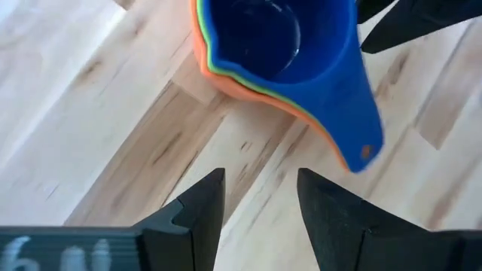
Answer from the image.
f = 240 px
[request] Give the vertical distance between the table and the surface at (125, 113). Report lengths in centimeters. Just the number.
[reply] 0.0
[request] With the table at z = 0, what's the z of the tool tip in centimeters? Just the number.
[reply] 6.7
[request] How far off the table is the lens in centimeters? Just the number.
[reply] 16.8
